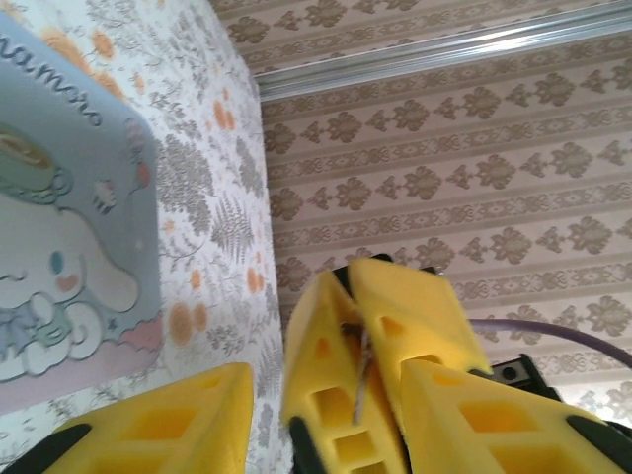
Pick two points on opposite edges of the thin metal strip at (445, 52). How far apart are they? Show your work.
Real size: about 5.3 cm
Edges: (443, 37), (448, 65)
Apparent size = sqrt((448 - 443)^2 + (65 - 37)^2) = 28 px
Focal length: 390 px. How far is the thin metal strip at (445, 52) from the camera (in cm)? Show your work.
Distance from the camera = focal length * real size / apparent size = 390 * 5.3 / 28 = 73.8 cm
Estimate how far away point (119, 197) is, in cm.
17.4
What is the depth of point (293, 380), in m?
0.10
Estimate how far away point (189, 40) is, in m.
0.46
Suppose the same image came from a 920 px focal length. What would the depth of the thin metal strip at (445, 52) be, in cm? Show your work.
Distance from the camera = focal length * real size / apparent size = 920 * 5.3 / 28 = 174.1 cm
